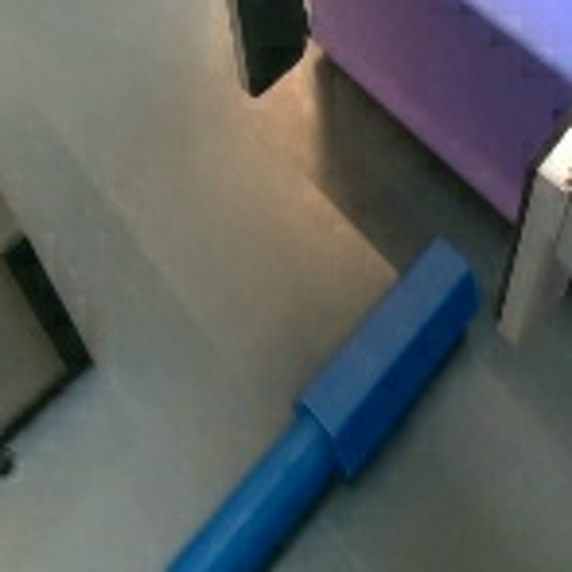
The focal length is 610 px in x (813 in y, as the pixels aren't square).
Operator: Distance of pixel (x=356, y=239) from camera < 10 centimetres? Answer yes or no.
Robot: no
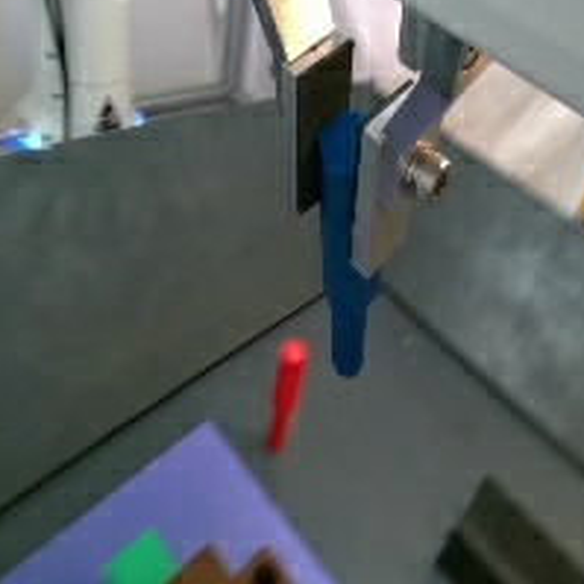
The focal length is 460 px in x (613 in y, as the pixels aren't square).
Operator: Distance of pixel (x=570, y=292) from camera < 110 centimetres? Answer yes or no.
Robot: yes
